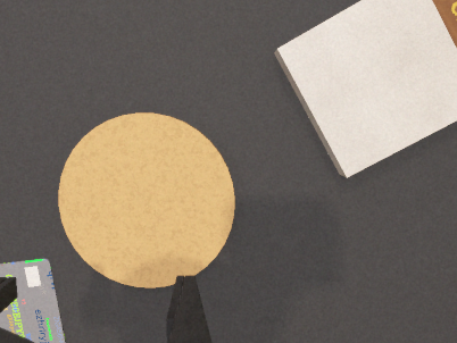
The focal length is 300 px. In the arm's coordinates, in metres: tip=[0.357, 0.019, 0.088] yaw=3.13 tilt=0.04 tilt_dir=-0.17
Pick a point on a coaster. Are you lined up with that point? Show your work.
Coaster: at (147, 200)
Going straight down, the gripper lands at: (143, 226)
Error right in the picture ≈ 0.002 m
Error up in the picture ≈ 0.014 m
Picture right, in the arm's axes = (cos(yaw), sin(yaw)) = (cos(3.13), sin(3.13)) = (-1.000, 0.012)
Picture up, in the arm's axes = (-sin(yaw), cos(yaw)) = (-0.012, -1.000)
Move = error right × picture right + error up × picture up = 0.002 × (-1.000, 0.012) + 0.014 × (-0.012, -1.000) = (-0.002, -0.014) m
New position = tip + move = (0.357, 0.019) + (-0.002, -0.014) = (0.355, 0.005) m
Length of the move = √((-0.002)² + (-0.014)²) = 0.014 m
Lined up (within 0.02 m)? 0.014 < 0.02, so yes
